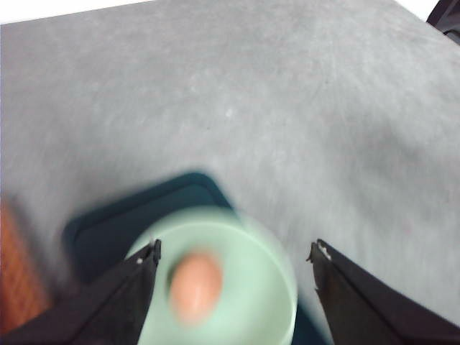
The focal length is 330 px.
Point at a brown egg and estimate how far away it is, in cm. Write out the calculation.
Location: (197, 276)
Edge pixels: (196, 253), (196, 323)
Size in the image = 323 - 253 = 70 px
True size ≈ 6.1 cm
Depth = focal length × true size / size in the image = 330 × 6.1 / 70 = 28.8 cm
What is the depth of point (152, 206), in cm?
34.3
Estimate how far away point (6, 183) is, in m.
0.329
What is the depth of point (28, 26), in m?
0.467
